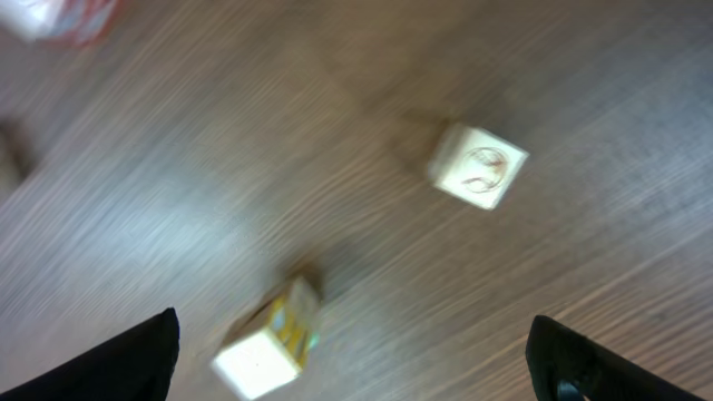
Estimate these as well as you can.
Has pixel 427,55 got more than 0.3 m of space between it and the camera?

nope

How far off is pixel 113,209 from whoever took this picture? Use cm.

around 21.1 cm

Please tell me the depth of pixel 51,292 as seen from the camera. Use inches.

around 9.1 in

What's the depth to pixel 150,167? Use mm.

around 201 mm

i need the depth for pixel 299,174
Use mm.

around 198 mm

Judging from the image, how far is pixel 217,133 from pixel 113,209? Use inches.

around 3.2 in

